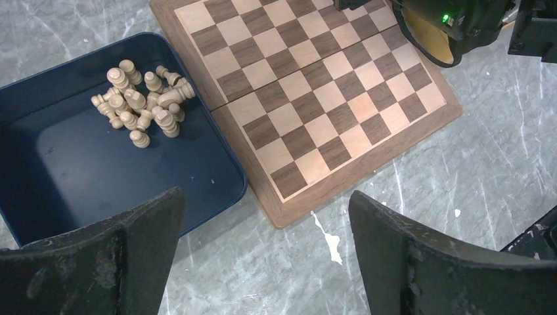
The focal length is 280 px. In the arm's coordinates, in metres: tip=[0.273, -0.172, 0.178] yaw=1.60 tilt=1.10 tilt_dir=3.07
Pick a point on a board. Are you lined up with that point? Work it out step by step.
Board: pixel (326, 93)
Spot straight below the gripper: (241, 205)
Gap right in the picture ≈ 0.092 m
Gap up in the picture ≈ 0.128 m
Picture right, in the arm's axes = (cos(yaw), sin(yaw)) = (cos(1.60), sin(1.60)) = (-0.029, 1.000)
Picture up, in the arm's axes = (-sin(yaw), cos(yaw)) = (-1.000, -0.029)
Move = gap right · picture right + gap up · picture up = 0.092 · (-0.029, 1.000) + 0.128 · (-1.000, -0.029) = (-0.131, 0.088) m
Goal = tip + move = (0.273, -0.172) + (-0.131, 0.088) = (0.142, -0.084) m
Distance to move = √((-0.131)² + 0.088²) = 0.158 m
Lined up (within 0.02 m)? 0.158 ≥ 0.02, so no
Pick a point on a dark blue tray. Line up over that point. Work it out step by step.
Dark blue tray: pixel (78, 175)
Spot straight below the gripper: (241, 205)
Gap right in the picture ≈ -0.166 m
Gap up in the picture ≈ 0.027 m
Picture right, in the arm's axes = (cos(yaw), sin(yaw)) = (cos(1.60), sin(1.60)) = (-0.029, 1.000)
Picture up, in the arm's axes = (-sin(yaw), cos(yaw)) = (-1.000, -0.029)
Move = gap right · picture right + gap up · picture up = -0.166 · (-0.029, 1.000) + 0.027 · (-1.000, -0.029) = (-0.022, -0.167) m
Goal = tip + move = (0.273, -0.172) + (-0.022, -0.167) = (0.251, -0.339) m
Distance to move = √((-0.022)² + (-0.167)²) = 0.168 m
Lined up before moving (within 0.02 m)? 0.168 ≥ 0.02, so no
